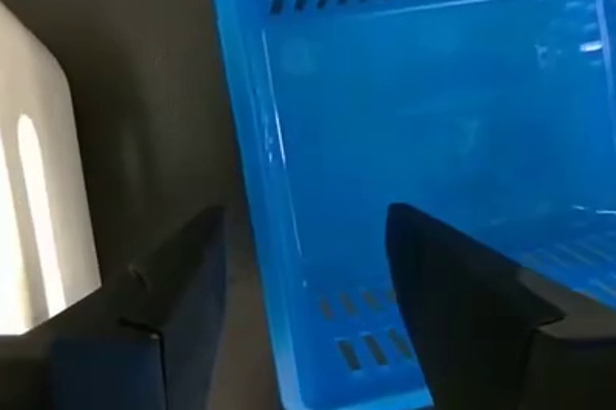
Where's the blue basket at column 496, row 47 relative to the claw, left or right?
right
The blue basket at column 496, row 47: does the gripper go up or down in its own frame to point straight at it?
up
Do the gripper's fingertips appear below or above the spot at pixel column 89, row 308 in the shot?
above
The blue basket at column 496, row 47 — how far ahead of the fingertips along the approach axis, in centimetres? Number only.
8.0
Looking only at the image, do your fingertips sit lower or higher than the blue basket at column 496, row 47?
lower
